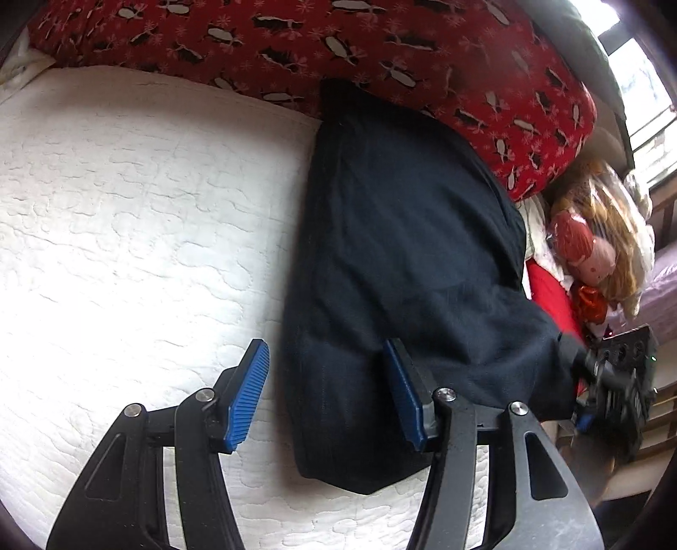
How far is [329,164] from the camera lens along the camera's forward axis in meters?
0.16

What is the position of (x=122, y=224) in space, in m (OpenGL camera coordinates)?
(-0.133, 0.036, -0.124)

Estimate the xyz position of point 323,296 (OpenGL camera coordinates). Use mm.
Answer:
(-3, -8, -122)

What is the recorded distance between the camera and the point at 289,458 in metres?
0.13

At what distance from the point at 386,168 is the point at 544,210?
0.70m

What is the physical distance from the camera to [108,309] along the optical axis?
0.11 m

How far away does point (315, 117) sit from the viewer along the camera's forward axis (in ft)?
0.86

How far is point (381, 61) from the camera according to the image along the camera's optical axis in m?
0.19

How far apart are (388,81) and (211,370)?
30.4 cm

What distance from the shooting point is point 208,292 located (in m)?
0.14

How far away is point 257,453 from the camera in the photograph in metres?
0.13

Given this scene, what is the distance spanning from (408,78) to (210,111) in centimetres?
20.5

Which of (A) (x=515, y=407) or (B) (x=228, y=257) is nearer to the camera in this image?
(A) (x=515, y=407)

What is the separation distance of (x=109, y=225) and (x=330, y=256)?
14.3cm

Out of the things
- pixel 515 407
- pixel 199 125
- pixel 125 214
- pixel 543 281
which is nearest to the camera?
pixel 515 407

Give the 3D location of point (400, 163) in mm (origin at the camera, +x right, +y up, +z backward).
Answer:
(47, 77, -156)

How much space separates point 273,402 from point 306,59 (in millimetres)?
304

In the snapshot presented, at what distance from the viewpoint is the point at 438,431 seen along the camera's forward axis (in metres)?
0.06

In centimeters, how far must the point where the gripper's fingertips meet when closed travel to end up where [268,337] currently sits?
4.4

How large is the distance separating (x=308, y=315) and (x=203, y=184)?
0.407 ft

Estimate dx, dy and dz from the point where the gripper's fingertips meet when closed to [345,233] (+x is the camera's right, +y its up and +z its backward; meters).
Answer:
(0.008, 0.059, -0.003)

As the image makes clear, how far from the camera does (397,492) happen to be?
15.1 cm

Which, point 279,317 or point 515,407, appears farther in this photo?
point 279,317

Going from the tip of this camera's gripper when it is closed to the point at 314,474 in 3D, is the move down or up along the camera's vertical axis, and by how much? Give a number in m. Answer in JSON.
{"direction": "down", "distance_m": 0.057}

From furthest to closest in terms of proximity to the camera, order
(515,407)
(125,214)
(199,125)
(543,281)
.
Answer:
(543,281), (199,125), (125,214), (515,407)

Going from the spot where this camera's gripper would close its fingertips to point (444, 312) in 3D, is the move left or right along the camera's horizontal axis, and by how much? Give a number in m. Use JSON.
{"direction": "right", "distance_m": 0.058}

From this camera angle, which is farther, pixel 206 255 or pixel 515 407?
pixel 206 255
